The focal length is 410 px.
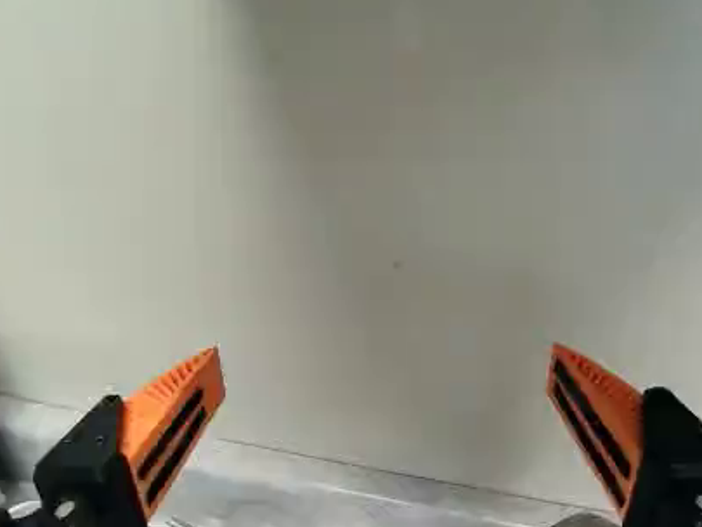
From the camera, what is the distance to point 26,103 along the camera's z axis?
0.937 ft

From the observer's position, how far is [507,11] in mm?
186

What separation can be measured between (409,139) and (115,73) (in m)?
0.182

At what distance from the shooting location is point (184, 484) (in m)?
0.403

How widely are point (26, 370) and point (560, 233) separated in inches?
19.76

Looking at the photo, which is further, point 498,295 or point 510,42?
point 498,295

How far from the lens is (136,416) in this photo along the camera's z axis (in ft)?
0.454

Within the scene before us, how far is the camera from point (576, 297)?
0.241 m

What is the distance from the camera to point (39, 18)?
0.834 ft

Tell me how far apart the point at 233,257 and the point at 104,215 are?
10.1cm

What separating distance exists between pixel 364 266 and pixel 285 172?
0.253 feet

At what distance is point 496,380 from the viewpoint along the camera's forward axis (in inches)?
11.22

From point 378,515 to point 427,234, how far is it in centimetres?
25.4

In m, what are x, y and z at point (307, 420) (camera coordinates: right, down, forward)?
(-0.036, 0.133, 0.357)

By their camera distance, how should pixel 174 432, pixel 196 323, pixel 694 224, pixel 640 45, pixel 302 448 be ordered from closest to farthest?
pixel 174 432 → pixel 640 45 → pixel 694 224 → pixel 196 323 → pixel 302 448

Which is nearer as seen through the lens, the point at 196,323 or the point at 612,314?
the point at 612,314

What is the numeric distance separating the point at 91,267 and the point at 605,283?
37.0 centimetres

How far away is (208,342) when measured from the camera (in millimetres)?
344

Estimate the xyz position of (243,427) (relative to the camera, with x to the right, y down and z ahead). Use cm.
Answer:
(-9.7, 14.8, 38.4)

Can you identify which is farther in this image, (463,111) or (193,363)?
(463,111)

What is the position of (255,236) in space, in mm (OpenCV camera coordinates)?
(-64, -18, 284)

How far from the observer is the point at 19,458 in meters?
0.454

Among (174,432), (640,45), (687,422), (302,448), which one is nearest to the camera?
(687,422)
